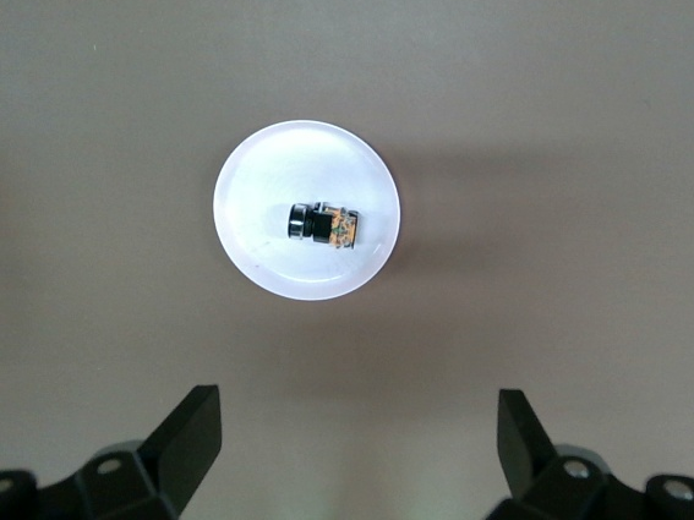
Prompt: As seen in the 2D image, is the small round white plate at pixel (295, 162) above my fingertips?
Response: yes

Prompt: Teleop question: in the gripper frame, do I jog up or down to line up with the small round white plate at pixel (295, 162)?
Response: up

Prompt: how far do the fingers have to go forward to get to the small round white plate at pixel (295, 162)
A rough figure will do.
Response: around 13 inches

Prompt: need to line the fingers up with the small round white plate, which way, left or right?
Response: left

